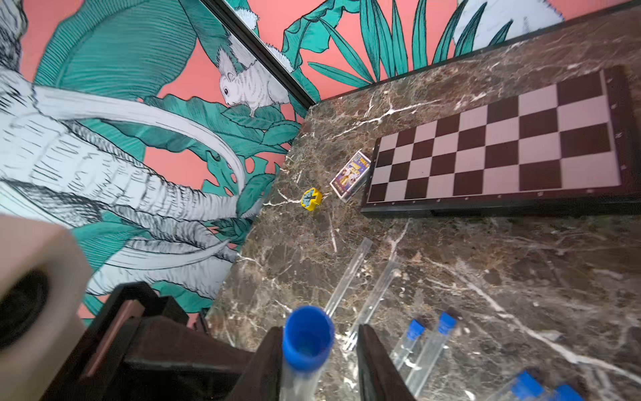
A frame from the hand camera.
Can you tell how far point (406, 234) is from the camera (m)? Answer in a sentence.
In this image, the depth of point (406, 234) is roughly 0.336 m.
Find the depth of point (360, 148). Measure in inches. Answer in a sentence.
The depth of point (360, 148) is 19.4 in.
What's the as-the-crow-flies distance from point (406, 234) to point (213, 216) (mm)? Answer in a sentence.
The segment joining point (406, 234) and point (213, 216) has a length of 554 mm.
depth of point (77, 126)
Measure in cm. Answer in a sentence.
The depth of point (77, 126) is 47.4 cm.
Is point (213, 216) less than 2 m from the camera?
Yes
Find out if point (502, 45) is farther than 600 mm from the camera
No
